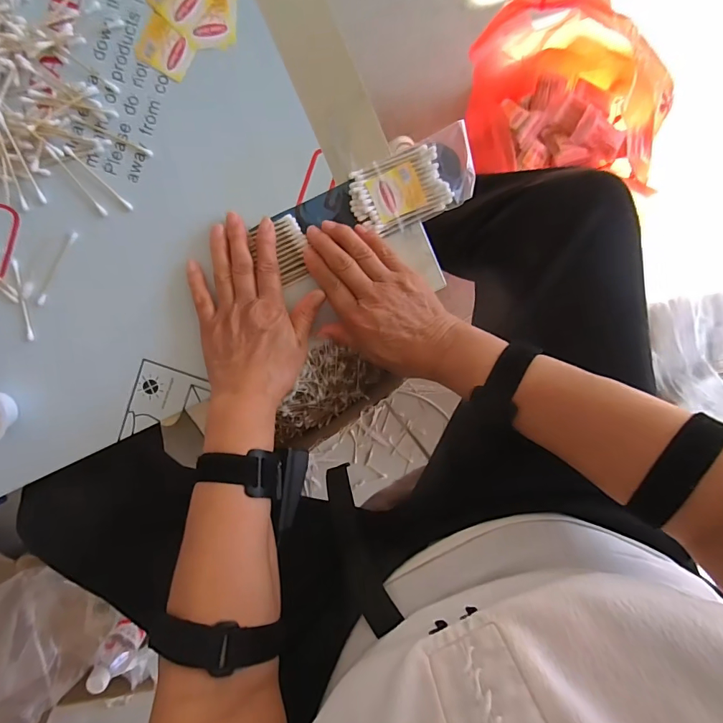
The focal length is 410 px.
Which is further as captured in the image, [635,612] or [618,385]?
[618,385]

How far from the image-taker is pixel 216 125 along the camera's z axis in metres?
0.361

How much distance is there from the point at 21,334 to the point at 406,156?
379 mm

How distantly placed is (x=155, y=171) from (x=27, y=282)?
0.152 metres

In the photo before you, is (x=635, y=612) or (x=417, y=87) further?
(x=417, y=87)

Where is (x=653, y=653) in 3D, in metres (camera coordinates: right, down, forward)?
(0.106, 0.107, 0.158)

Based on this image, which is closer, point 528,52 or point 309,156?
point 309,156

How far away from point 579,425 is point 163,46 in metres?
0.446

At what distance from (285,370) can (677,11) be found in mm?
1323

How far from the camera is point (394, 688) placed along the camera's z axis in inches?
7.00

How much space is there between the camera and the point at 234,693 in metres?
0.234

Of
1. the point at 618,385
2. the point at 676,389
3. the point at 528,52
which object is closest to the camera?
the point at 618,385

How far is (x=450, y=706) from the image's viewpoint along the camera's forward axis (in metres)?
0.166

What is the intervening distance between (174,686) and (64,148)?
0.413 m

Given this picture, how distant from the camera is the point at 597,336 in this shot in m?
0.369

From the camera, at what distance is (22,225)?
0.341m

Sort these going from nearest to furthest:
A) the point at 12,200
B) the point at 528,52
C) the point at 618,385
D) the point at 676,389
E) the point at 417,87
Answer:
the point at 618,385 → the point at 12,200 → the point at 676,389 → the point at 528,52 → the point at 417,87

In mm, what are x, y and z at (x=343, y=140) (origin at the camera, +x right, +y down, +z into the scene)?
(-18, -200, 374)

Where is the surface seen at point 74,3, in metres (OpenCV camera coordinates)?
(-0.240, -0.298, 0.327)

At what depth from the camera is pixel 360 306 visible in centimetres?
34.6

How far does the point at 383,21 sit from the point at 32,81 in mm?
719

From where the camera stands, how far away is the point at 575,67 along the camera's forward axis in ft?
2.502

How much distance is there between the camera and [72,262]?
1.139 feet
